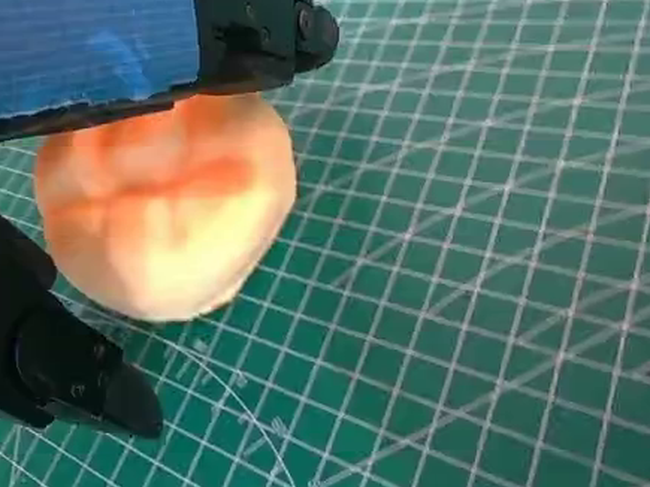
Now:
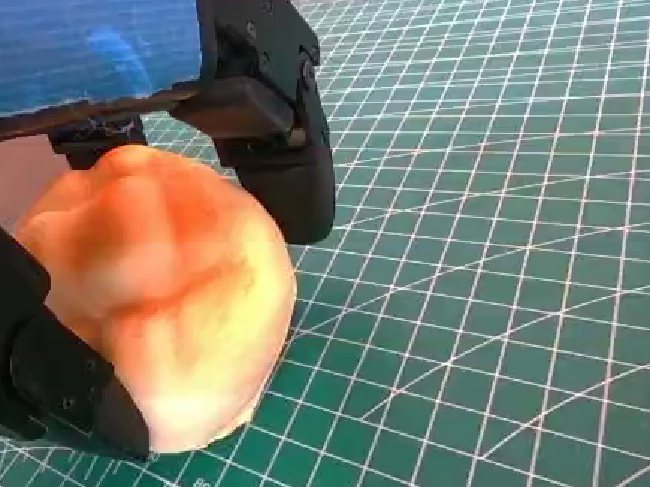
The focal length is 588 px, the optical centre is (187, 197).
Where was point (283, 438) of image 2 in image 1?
[266, 304]
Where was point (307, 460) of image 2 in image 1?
[286, 322]
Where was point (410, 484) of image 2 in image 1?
[367, 338]
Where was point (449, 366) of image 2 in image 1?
[409, 237]
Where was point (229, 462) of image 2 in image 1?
[221, 326]
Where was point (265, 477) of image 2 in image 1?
[251, 337]
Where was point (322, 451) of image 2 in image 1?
[298, 314]
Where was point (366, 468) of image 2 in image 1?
[335, 327]
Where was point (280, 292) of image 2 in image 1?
[257, 185]
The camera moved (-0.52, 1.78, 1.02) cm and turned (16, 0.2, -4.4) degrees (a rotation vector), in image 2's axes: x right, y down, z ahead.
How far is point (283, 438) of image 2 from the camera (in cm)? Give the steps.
Match in image 1: (266, 304)
Lens distortion: small
Without the rotation = (266, 304) rotated by (-16, -0.2, 4.4) degrees = (256, 494)
Disparity in y = 494 − 438 = 56 px
Pixels from centre = 494 − 197 = 297 px
Depth = (focal length × move down − pixels from centre × move ahead) / disparity = (588 × 1.78 − 297 × 1.02) / 56 = (1046.64 − 302.94) / 56 = 743.7 / 56 = 13.3 cm
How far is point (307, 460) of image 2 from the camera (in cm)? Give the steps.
Match in image 1: (286, 322)
Lens distortion: small
Without the rotation = (286, 322) rotated by (-16, -0.2, 4.4) degrees = (277, 518)
Disparity in y = 518 − 460 = 58 px
Pixels from centre = 518 − 197 = 321 px
Depth = (focal length × move down − pixels from centre × move ahead) / disparity = (588 × 1.78 − 321 × 1.02) / 58 = (1046.64 − 327.42) / 58 = 719.22 / 58 = 12.4 cm
